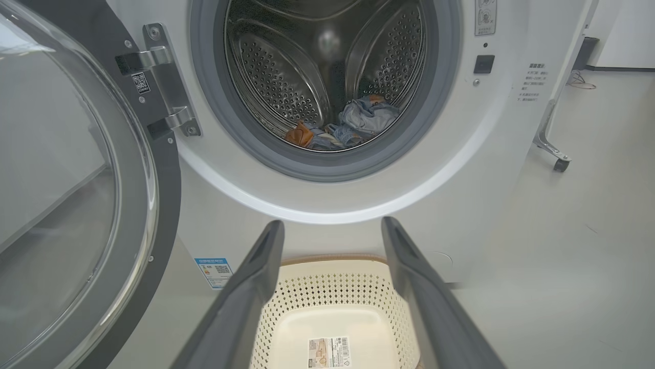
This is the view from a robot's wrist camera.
Give the pixel coordinates of the washing machine door. -> (62, 180)
Tell which is farther away: pixel (289, 348) or pixel (586, 242). -> pixel (586, 242)
Report the depth value at pixel (349, 351). Answer in centimeters. A rough figure will do. Spell it out. -> forty-five centimetres
